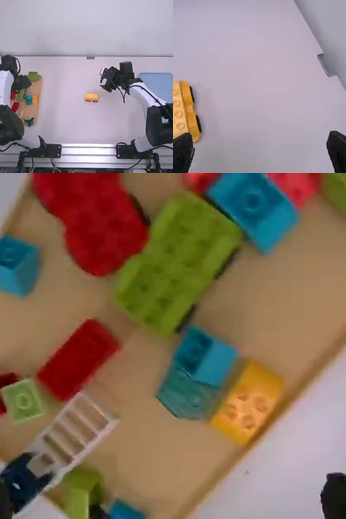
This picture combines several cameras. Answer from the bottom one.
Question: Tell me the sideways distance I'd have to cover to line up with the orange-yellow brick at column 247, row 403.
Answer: Right by 2.4 inches.

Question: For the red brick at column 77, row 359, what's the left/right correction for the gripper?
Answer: Left by 2.8 inches.

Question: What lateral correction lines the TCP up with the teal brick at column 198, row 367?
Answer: Right by 0.9 inches.

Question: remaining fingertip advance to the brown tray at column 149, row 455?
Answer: 6.1 inches.

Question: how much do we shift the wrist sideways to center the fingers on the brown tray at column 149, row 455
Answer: Left by 0.6 inches.

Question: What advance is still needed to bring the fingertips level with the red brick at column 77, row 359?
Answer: 6.6 inches.

